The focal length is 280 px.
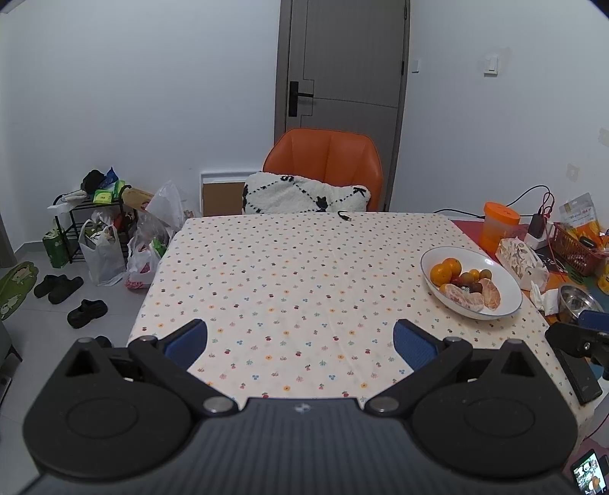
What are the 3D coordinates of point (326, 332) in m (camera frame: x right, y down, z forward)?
(0.032, 0.103, 0.367)

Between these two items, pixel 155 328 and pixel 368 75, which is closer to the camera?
pixel 155 328

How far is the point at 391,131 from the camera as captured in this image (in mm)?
1785

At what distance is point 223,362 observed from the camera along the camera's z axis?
0.314m

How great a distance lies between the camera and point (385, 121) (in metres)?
1.741

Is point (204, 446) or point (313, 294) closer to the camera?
point (204, 446)

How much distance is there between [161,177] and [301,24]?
1339mm

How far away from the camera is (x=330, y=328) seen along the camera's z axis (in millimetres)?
375

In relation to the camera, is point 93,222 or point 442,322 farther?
point 93,222

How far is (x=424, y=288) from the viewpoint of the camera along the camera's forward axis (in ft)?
1.508

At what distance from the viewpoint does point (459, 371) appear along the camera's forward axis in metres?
0.079

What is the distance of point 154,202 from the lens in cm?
151.2

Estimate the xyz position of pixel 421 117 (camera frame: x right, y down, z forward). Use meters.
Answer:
(0.740, -0.852, 1.509)

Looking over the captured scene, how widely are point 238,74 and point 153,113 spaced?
59.0 centimetres

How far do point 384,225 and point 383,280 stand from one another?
0.230m

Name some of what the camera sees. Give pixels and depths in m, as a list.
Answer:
- orange chair [327, 164]: 1.106 m
- white plate [506, 297]: 0.407 m

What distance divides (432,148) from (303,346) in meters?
1.535

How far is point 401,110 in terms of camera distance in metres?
1.702
